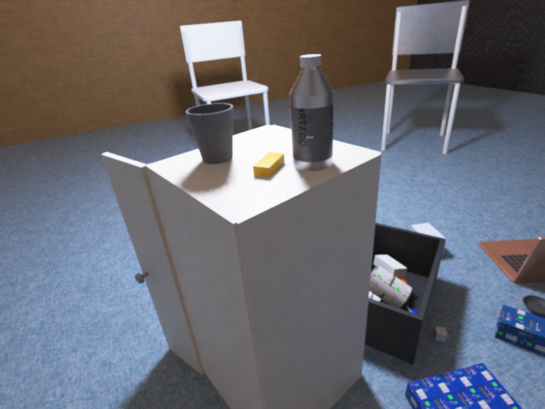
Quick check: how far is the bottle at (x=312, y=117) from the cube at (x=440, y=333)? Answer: 78.2 centimetres
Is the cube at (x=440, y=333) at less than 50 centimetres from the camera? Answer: no
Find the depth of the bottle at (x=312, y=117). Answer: 48.2 centimetres
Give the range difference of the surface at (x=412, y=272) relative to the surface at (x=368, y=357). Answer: 27.1 centimetres
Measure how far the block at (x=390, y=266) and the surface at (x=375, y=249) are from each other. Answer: 16.2 centimetres
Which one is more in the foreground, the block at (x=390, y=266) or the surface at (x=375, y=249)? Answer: the block at (x=390, y=266)
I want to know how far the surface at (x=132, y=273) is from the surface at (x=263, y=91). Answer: 139.3 centimetres
